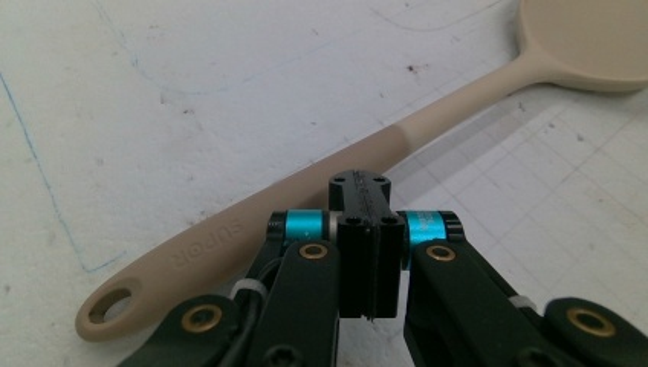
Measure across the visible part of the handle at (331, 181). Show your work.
Real size ≈ 22.2 cm
Edge pixels: (76, 331), (534, 62)
Apparent size = √((534 − 76)² + (331 − 62)²) = 531 px
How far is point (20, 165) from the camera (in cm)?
13.0
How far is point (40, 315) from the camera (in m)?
0.104
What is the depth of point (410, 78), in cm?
17.1
